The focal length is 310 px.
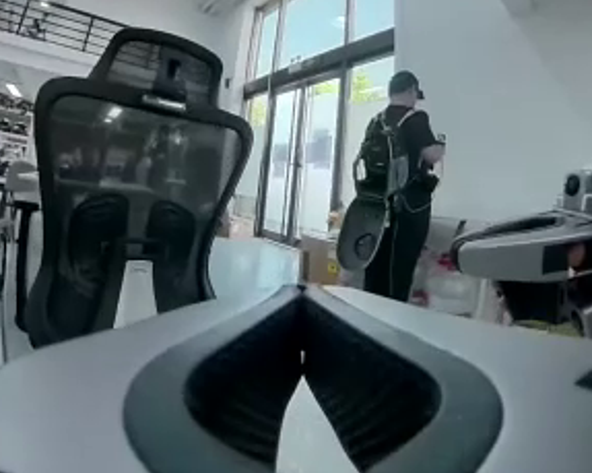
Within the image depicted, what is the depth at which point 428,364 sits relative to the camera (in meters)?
0.069

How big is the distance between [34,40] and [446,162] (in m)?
6.277

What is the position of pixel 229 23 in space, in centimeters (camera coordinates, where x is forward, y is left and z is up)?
(500.0, 133.4, 405.4)

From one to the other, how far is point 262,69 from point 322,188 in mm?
2586

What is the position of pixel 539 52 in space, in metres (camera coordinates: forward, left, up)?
(1.683, -1.858, 1.221)

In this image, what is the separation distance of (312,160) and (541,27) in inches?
121.10

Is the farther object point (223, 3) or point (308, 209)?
point (223, 3)

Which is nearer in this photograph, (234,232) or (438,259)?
(438,259)

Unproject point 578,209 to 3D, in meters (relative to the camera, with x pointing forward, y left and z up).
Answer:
(0.202, -0.223, 0.005)

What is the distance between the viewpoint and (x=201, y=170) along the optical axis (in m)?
0.753

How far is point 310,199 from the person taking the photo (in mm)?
4221

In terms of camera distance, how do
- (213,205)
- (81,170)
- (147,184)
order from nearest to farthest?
(81,170), (147,184), (213,205)

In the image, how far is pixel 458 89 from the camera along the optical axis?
2.232 m

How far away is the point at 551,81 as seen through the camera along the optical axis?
167.7 centimetres

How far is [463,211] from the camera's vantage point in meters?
2.366

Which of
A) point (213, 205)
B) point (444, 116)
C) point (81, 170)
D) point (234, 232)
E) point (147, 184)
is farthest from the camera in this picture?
point (234, 232)

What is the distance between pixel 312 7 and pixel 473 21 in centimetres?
288.2

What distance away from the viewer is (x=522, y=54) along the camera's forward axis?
5.831ft

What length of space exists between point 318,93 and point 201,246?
3739 millimetres

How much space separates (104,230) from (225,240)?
3.804 m

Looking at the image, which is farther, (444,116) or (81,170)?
(444,116)

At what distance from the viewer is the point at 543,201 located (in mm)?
1895

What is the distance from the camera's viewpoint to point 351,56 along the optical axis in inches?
132.29
